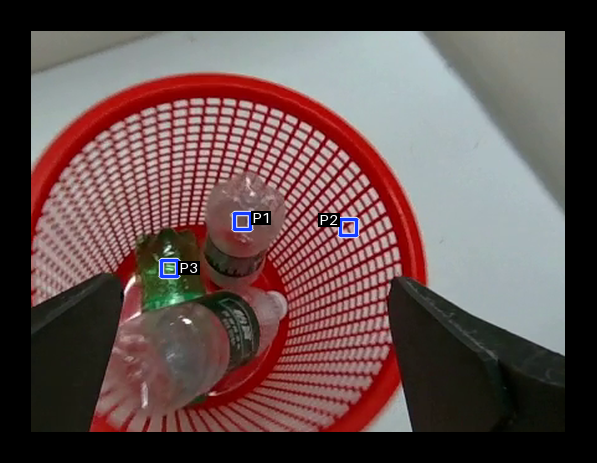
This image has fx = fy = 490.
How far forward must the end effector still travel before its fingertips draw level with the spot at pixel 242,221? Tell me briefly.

15.7 centimeters or so.

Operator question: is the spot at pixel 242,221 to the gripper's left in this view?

yes

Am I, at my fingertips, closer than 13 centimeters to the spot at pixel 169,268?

no

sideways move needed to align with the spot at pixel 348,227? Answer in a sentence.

It's 7.3 centimeters to the right.

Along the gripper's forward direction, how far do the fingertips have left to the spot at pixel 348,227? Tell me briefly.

Close to 19.3 centimeters.

